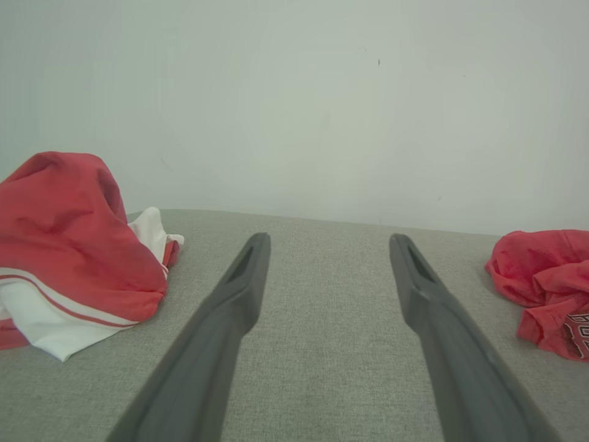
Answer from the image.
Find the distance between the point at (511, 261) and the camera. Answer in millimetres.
307 mm.

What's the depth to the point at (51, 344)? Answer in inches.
9.4 in.

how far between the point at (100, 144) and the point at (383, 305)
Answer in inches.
25.4 in.

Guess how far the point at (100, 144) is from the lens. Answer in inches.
25.1 in.

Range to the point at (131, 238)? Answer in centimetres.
25.3 cm.

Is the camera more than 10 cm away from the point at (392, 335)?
Yes.

